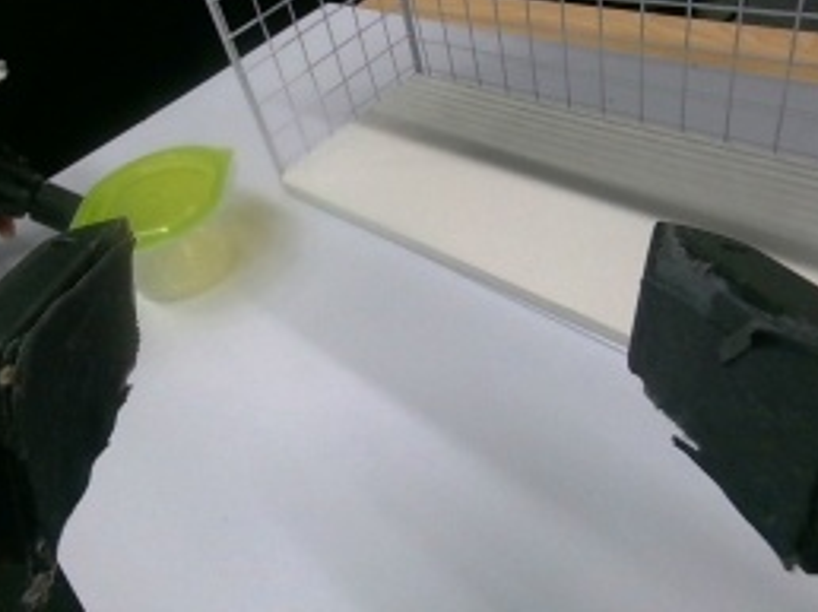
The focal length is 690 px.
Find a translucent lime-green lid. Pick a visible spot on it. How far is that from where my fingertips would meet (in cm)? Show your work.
Where the fingertips would meet: pixel (370, 271), depth ≈ 11.2 cm
Translucent lime-green lid: pixel (160, 191), depth ≈ 44.9 cm
Forward = object depth - fingertip depth = 44.9 - 11.2 = 33.7 cm
Right of the fingertips ≈ -11.0 cm
Down from the fingertips ≈ -3.2 cm
Distance = sqrt(forward^2 + right^2 + down^2) = sqrt(33.7^2 + (-11.0)^2 + (-3.2)^2) = 35.6 cm
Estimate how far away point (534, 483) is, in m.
0.29
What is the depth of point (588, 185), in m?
0.40
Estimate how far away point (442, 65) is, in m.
0.58
